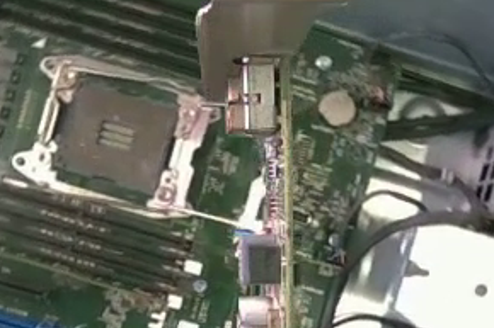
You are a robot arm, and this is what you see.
Would you mind estimating how wide the CPU socket is? Use a full sentence.
Answer: The CPU socket is approximately 8.6 cm in width.
Guess how far the CPU socket is from the lens. Use a full sentence.
Answer: The CPU socket sits 37.3 cm from the camera.
Looking at this photo, is the metal bracket @ column 472, row 289 or the motherboard farther from where the picture was taken? Use a full sentence.
Answer: Given the metal bracket @ column 472, row 289 and the motherboard, the farther one from the lens is the motherboard.
